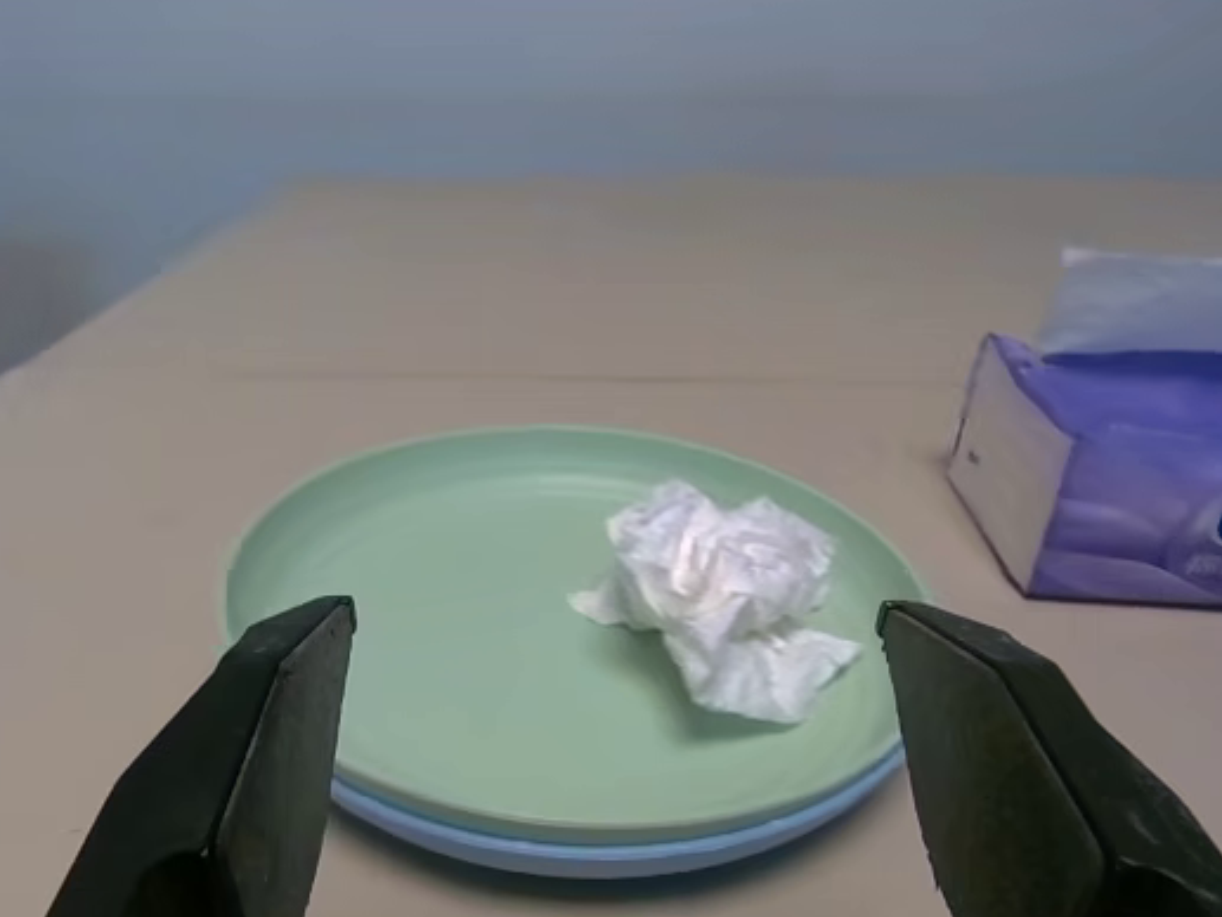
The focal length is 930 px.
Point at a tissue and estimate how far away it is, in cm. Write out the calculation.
Pixel: (715, 577)
Edges: (622, 511), (835, 675)
Size in pixels = √((835 - 622)² + (675 - 511)²) = 269 px
Physical size ≈ 6.9 cm
Distance from the camera = focal length · physical size / size in pixels = 930 · 6.9 / 269 = 23.9 cm
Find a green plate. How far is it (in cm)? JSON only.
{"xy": [507, 714], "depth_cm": 23.3}
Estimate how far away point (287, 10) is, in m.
1.195
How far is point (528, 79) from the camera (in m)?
1.217
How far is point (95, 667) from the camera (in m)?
0.267
